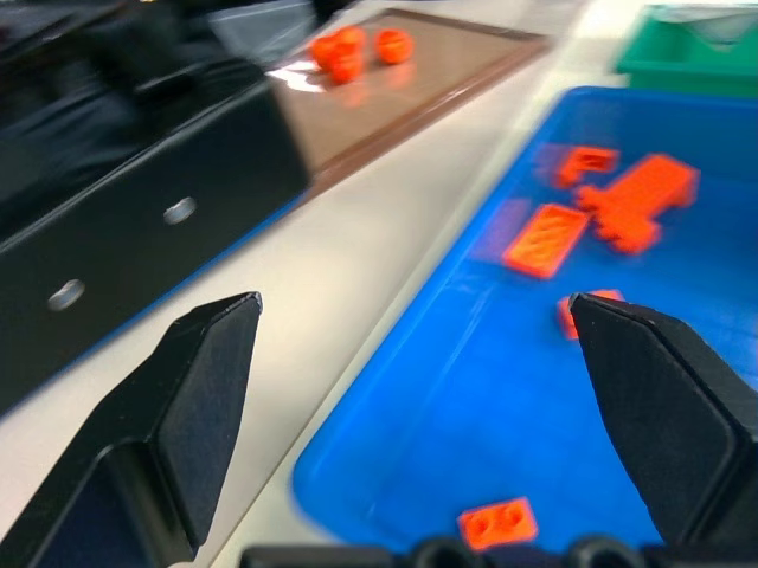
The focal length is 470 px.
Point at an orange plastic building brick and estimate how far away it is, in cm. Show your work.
Pixel: (551, 233)
Endpoints: (526, 225), (566, 254)
Size in the image = sqrt((566 - 526)^2 + (254 - 225)^2) = 49 px
True size: about 3.2 cm
Depth = focal length * true size / size in the image = 470 * 3.2 / 49 = 30.7 cm
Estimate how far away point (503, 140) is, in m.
0.418
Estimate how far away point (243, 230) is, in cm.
36.4
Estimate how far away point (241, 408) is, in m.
0.091
